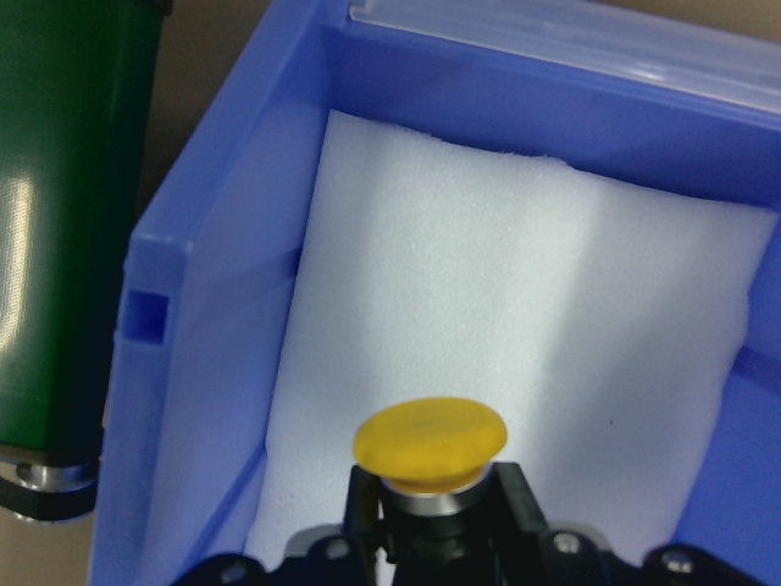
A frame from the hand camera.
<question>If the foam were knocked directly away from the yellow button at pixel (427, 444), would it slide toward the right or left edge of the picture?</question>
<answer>right</answer>
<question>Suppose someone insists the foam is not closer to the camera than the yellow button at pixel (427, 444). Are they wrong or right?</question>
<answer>right</answer>
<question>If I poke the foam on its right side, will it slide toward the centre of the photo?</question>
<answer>yes</answer>
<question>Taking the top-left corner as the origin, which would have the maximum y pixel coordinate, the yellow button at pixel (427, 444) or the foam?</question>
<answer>the yellow button</answer>
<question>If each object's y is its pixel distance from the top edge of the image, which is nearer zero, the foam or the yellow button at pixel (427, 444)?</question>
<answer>the foam</answer>
